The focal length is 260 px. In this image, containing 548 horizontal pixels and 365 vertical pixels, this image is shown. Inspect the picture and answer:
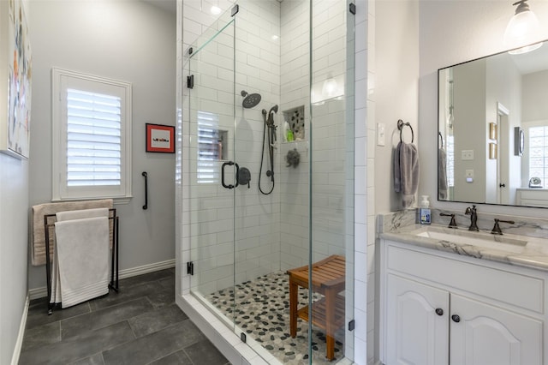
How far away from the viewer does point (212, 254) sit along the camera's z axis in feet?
8.00

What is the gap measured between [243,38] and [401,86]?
1.60 m

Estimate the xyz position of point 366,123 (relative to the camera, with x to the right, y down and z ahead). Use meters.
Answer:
(0.52, -0.33, 1.45)

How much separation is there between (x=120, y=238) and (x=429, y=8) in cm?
365

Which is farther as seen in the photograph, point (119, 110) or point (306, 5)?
point (119, 110)

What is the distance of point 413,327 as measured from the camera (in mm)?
1401

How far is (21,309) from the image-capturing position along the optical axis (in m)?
1.97

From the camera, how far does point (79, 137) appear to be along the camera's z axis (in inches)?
105

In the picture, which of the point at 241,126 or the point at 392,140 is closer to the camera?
the point at 392,140

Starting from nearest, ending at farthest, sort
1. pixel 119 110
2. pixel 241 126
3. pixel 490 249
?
pixel 490 249, pixel 241 126, pixel 119 110

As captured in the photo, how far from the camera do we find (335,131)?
5.27 feet

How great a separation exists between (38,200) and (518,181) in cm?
387

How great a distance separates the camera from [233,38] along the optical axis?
7.72 ft

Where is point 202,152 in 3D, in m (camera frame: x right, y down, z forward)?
(-0.67, -0.28, 2.40)

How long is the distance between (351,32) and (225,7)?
152 centimetres

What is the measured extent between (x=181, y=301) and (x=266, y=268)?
84cm

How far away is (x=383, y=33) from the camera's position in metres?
1.57

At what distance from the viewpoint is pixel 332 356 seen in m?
1.53

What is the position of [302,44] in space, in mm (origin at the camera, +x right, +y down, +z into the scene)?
(296, -1419, 2650)

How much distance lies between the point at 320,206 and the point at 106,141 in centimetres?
256

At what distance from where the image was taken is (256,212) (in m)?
2.55

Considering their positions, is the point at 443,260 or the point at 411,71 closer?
the point at 443,260

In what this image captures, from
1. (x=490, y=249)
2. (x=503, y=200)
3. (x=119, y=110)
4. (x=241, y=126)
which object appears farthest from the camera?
(x=119, y=110)
